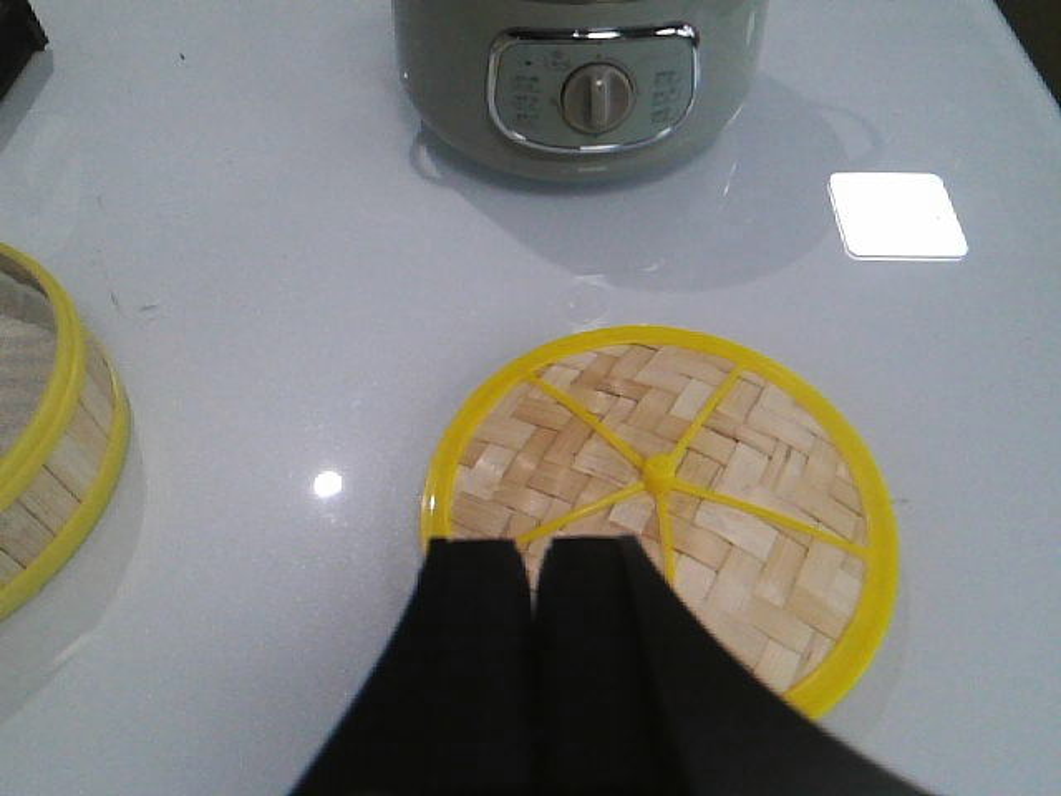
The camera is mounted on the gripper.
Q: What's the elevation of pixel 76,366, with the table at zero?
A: 61 millimetres
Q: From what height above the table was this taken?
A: 365 millimetres
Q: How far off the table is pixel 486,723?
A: 284 millimetres
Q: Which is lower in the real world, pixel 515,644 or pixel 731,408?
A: Pixel 731,408
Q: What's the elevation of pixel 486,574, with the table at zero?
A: 267 millimetres
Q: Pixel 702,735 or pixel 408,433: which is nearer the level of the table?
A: Pixel 408,433
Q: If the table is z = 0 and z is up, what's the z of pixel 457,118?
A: 52 millimetres
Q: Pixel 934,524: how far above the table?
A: 0 millimetres
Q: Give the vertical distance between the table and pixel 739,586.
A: 31 millimetres
